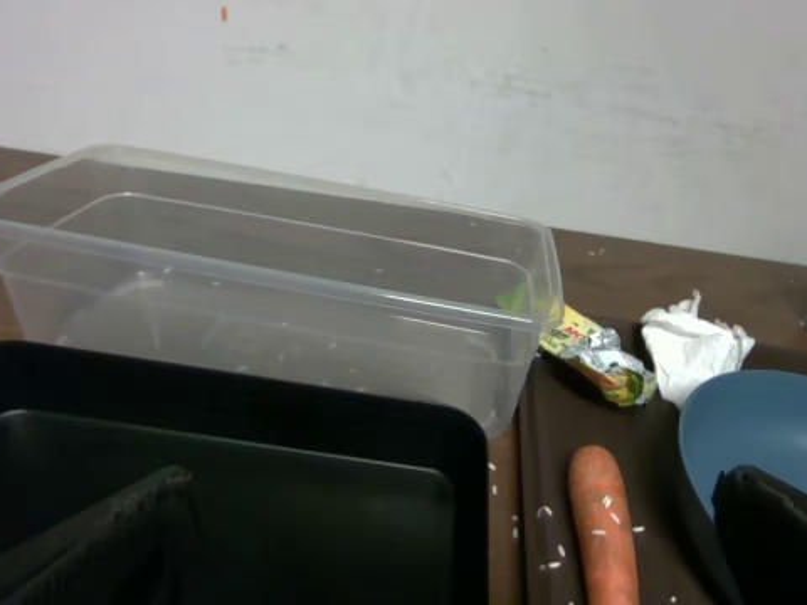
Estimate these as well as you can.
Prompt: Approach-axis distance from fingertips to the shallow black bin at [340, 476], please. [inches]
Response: Roughly 5.8 in.

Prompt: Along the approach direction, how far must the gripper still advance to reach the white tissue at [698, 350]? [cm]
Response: 27.9 cm forward.

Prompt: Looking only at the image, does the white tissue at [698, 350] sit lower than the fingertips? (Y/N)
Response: N.

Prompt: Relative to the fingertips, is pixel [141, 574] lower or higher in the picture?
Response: Pixel [141, 574] is lower in the picture.

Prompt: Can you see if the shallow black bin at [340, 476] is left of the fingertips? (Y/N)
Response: Y

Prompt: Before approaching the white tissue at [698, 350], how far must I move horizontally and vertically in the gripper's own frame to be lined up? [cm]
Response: Aligning the claw with the white tissue at [698, 350] in gripper coordinates takes 17.7 cm right and 13.8 cm down.

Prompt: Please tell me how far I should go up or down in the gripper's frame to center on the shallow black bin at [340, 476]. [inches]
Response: The gripper's vertical error to the shallow black bin at [340, 476], expressed in its own frame, is 5.4 in down.

